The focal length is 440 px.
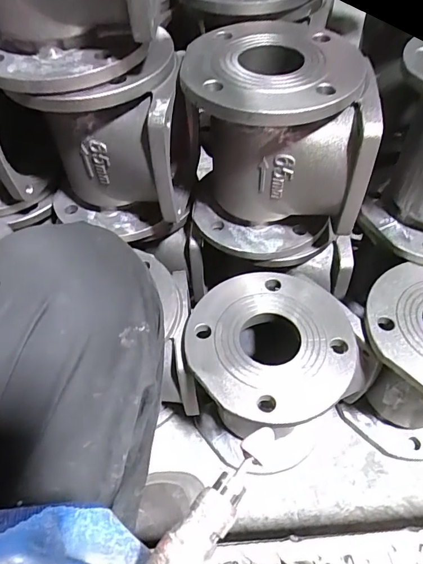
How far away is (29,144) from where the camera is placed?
0.493m

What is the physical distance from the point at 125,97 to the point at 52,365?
29.3 cm

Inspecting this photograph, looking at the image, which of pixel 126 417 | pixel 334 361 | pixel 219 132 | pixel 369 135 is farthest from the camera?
pixel 219 132

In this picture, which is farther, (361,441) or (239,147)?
(361,441)

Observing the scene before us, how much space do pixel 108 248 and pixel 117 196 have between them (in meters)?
0.290

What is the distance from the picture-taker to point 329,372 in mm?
439

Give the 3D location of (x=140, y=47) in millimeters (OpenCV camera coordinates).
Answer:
(-65, -216, 402)

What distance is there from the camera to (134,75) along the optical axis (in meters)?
0.416

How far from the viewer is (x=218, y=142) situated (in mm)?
564

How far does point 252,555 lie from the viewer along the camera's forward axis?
34.4 cm

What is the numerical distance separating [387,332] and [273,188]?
7.71 inches

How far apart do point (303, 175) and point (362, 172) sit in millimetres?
57

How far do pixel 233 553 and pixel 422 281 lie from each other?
1.146 ft

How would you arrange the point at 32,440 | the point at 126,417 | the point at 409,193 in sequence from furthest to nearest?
the point at 409,193
the point at 126,417
the point at 32,440

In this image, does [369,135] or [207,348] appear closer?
[369,135]

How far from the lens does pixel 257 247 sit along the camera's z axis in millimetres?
520

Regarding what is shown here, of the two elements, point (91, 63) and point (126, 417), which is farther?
point (91, 63)

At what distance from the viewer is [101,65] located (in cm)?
39.7

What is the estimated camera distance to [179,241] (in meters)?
0.603

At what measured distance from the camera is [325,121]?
0.402 metres

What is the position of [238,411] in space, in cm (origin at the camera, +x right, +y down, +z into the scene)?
(2.6, 12.6, 42.3)

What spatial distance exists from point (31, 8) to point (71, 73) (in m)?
0.055

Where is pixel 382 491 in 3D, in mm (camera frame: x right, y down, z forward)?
(217, 265, 553)
